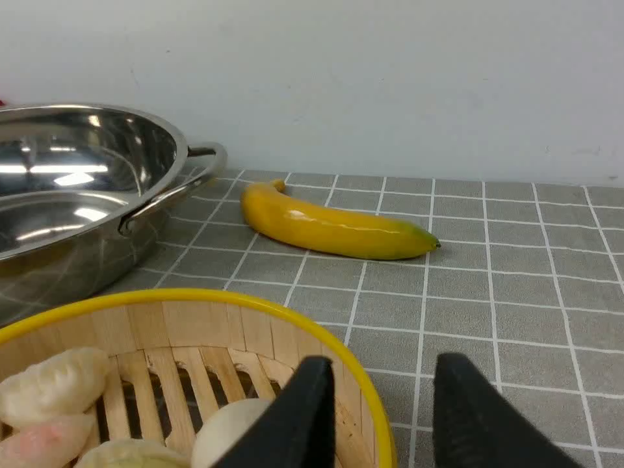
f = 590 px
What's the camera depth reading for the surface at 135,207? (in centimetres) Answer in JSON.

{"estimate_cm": 39.5}

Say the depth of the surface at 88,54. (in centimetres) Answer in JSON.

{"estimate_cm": 59.3}

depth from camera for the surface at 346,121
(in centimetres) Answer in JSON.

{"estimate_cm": 58.1}

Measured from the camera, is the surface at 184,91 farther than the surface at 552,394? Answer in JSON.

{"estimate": true}

